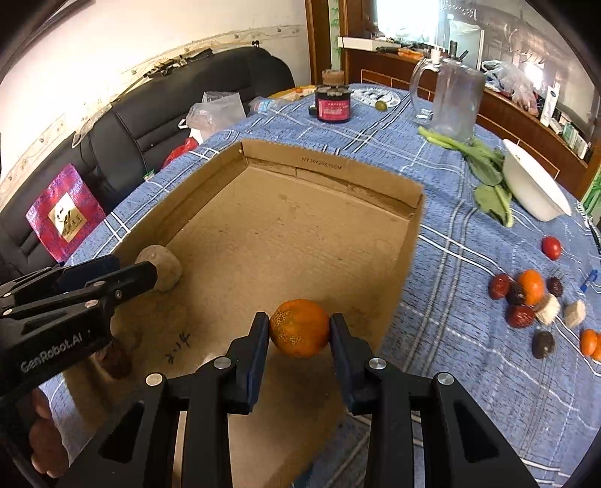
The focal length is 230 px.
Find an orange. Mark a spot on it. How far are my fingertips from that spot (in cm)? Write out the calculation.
Where the fingertips would meet: at (298, 322), depth ≈ 12.9 cm
Orange: at (299, 326), depth ≈ 10.3 cm
Ahead = object depth - fingertip depth = 10.3 - 12.9 = -2.6 cm
Right of the fingertips ≈ 0.0 cm
Down from the fingertips ≈ -0.6 cm
Total distance = sqrt(ahead^2 + right^2 + down^2) = sqrt((-2.6)^2 + 0.0^2 + (-0.6)^2) = 2.7 cm
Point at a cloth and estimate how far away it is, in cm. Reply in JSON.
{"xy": [447, 326], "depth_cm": 14.2}
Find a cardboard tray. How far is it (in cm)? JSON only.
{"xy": [270, 224], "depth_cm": 20.4}
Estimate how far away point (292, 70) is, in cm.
103.4
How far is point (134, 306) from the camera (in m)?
0.166
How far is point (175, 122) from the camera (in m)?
0.775
